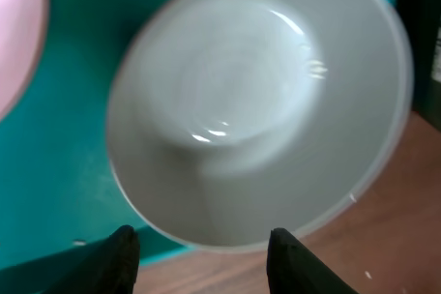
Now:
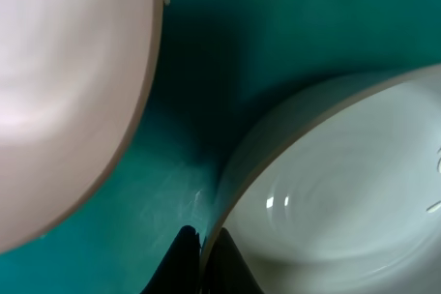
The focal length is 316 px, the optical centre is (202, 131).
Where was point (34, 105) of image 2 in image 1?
out of view
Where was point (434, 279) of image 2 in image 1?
[296, 158]
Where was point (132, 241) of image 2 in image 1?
[72, 165]
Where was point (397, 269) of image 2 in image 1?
[274, 157]
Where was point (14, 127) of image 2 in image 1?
out of view
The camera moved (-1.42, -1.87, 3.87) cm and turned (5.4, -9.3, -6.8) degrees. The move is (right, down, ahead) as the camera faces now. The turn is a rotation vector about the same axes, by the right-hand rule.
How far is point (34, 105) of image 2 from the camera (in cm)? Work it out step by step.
Match in image 1: out of view, so can't triangulate
Depth by eye ≈ 10.3 cm
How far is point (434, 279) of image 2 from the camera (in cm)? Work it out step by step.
Match in image 1: (296, 158)
Lens distortion: small
Corrected for the turn = (296, 158) rotated by (-5.4, 9.3, 6.8) degrees = (351, 206)
Shift in x = 351 - 434 = -83 px
Pixels from centre = 351 - 202 = 149 px
Depth = (focal length * move right - pixels from centre * move ahead) / shift = (316 * (-1.42) - 149 * 3.87) / (-83) = (-448.72 - 576.63) / (-83) = -1025.35 / (-83) = 12.4 cm
